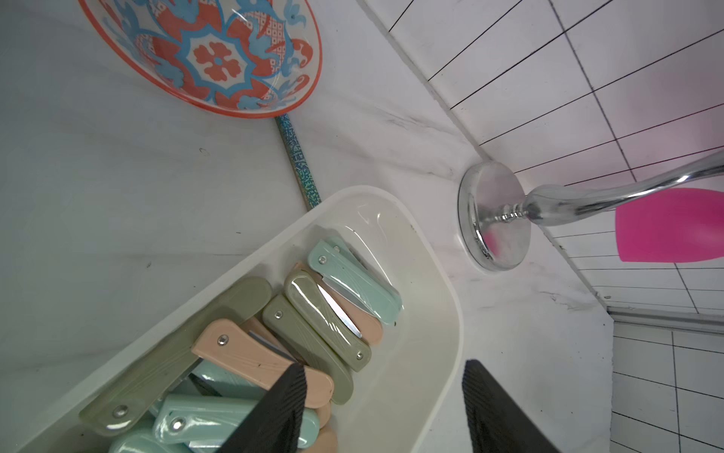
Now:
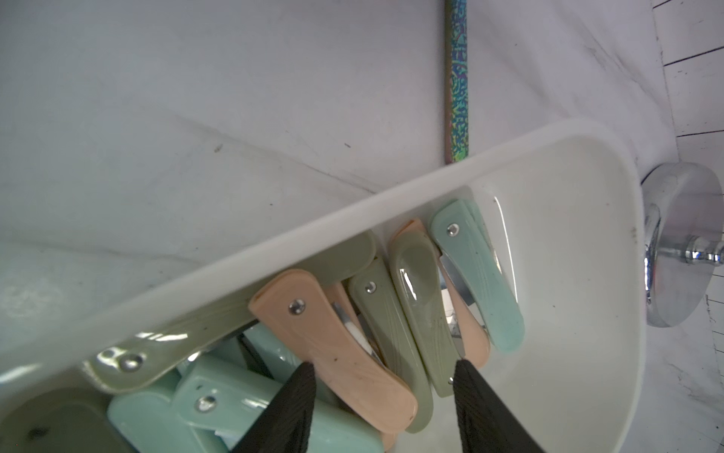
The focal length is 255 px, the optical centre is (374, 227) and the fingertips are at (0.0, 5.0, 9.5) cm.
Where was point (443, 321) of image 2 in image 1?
[340, 321]
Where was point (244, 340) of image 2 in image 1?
[195, 378]
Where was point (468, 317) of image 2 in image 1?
[359, 312]
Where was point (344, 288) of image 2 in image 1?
[260, 321]
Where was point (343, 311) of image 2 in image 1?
[261, 336]
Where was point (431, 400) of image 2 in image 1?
[350, 378]
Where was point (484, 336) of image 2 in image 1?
[376, 321]
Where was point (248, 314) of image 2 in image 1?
[193, 356]
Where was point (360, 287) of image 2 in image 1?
[270, 317]
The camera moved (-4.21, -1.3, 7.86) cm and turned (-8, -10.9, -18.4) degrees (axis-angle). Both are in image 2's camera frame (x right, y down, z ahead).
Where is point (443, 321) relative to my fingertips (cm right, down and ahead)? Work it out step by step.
In image 1: (340, 321)
Lens distortion: small
Corrected for the turn = (340, 321) rotated by (8, 10.9, 18.4) degrees = (367, 275)
Shift in x = 367 - 443 = -76 px
Pixels from centre = 367 - 374 = -7 px
Depth = (focal length × move right - pixels from centre × move ahead) / shift = (255 × (-4.21) - (-7) × 7.86) / (-76) = (-1073.55 - (-55.02)) / (-76) = -1018.53 / (-76) = 13.4 cm
Right of the camera ≈ 3.6 cm
Down from the camera ≈ 4.6 cm
From the fingertips = (right, down, depth) - fingertips = (3.6, 4.6, 13.4) - (0.0, 5.0, 9.5) = (3.6, -0.4, 3.9) cm
Would the fingertips close on that exact spot? no
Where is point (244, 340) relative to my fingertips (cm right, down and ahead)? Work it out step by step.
In image 1: (195, 378)
Lens distortion: small, but non-square pixels can throw off triangulation
Depth by eye ≈ 10.1 cm
Right of the camera ≈ -5.2 cm
Down from the camera ≈ 4.2 cm
From the fingertips = (right, down, depth) - fingertips = (-5.2, 4.2, 10.1) - (0.0, 5.0, 9.5) = (-5.2, -0.8, 0.6) cm
Would the fingertips close on that exact spot? no
